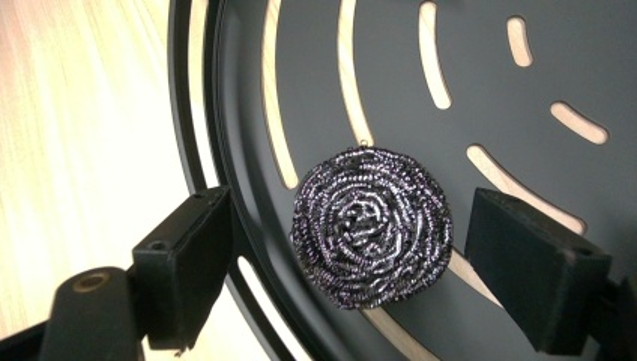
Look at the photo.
Q1. What's the round steel-wool scourer at (373, 233)'s width (centimeters)?
A1. 5.5

Q2. Depth reading at the dark slotted corner tray at (580, 173) (centimeters)?
A2. 13.5

